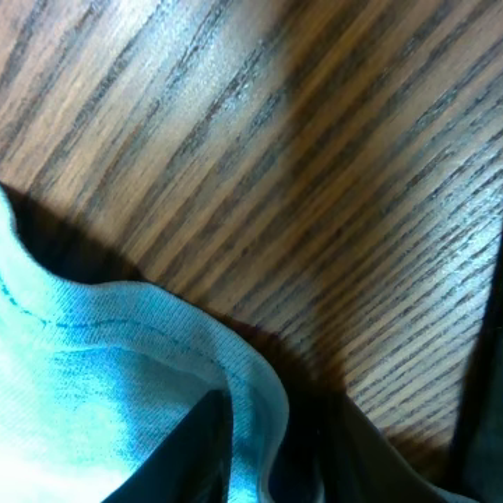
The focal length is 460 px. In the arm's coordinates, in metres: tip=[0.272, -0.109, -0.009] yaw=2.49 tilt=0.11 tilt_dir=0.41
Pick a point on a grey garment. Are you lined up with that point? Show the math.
Grey garment: at (18, 376)
Where the gripper would land: (273, 416)
Gap right in the picture ≈ -0.051 m
Gap up in the picture ≈ 0.010 m
Picture right, in the arm's axes = (cos(yaw), sin(yaw)) = (cos(2.49), sin(2.49)) = (-0.795, 0.606)
Picture up, in the arm's axes = (-sin(yaw), cos(yaw)) = (-0.606, -0.795)
Move = gap right * picture right + gap up * picture up = -0.051 * (-0.795, 0.606) + 0.010 * (-0.606, -0.795) = (0.034, -0.039) m
New position = tip + move = (0.272, -0.109) + (0.034, -0.039) = (0.306, -0.148) m
Distance to move = sqrt(0.034^2 + (-0.039)^2) = 0.052 m
Lined up (within 0.02 m)? 0.052 >= 0.02, so no
